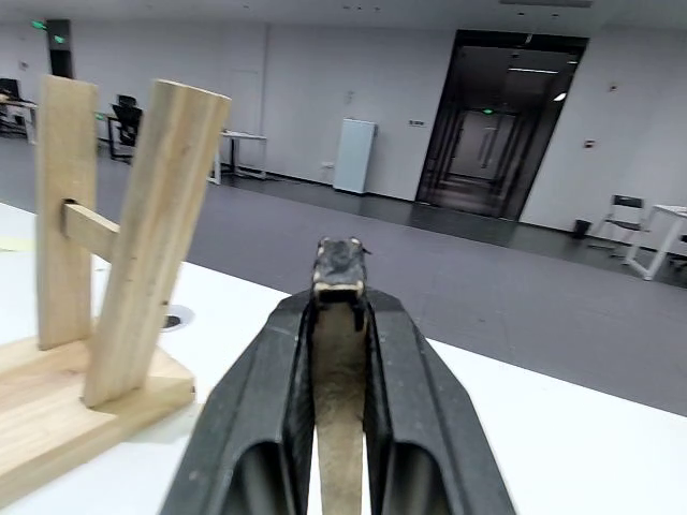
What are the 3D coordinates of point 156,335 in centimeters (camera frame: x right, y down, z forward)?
(-12.8, 4.1, 22.6)

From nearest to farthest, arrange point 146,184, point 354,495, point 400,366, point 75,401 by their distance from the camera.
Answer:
point 400,366
point 354,495
point 146,184
point 75,401

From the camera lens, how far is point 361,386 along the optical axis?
0.085 metres

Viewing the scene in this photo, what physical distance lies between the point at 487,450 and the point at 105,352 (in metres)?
0.236

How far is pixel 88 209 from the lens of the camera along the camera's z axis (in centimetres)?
25.9

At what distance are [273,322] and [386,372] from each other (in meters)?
0.028

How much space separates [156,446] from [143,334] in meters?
0.084

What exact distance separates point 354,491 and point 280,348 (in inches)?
2.49

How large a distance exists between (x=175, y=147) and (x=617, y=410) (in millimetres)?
463

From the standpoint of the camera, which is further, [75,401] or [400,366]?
[75,401]

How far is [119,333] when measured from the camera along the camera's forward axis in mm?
207

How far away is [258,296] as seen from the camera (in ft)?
1.508

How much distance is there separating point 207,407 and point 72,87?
27.7 cm

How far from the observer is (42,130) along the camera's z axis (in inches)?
8.72

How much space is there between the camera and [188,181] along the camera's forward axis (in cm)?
18.1

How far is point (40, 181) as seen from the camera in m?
0.236

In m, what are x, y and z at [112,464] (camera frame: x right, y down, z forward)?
(-0.153, 0.126, 0.217)

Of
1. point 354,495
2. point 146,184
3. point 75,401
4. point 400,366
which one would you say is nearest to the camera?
point 400,366

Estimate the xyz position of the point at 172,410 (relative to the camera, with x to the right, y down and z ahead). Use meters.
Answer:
(-0.133, 0.106, 0.256)

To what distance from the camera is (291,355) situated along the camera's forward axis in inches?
2.66

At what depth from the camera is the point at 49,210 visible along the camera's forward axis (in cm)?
24.2

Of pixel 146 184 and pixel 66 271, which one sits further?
pixel 66 271
